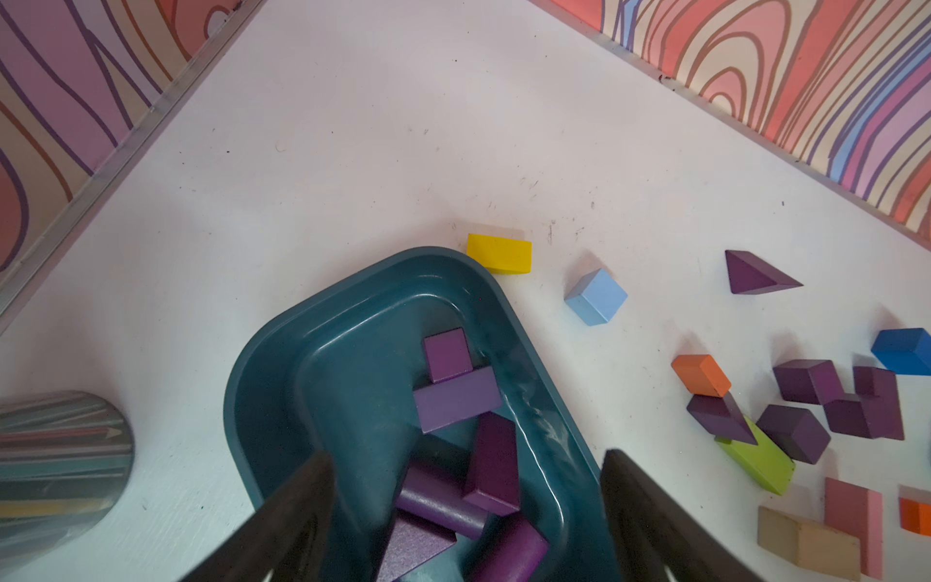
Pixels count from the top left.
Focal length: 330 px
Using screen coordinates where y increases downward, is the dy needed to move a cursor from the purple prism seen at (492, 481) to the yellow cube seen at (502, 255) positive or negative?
negative
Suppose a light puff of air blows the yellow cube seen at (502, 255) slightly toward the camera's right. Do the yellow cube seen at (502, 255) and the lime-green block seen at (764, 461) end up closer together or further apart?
closer together
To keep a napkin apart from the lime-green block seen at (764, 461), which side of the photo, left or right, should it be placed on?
left
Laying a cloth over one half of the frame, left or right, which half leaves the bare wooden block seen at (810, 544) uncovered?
left
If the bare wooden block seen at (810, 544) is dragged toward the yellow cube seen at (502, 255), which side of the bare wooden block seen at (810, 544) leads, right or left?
left
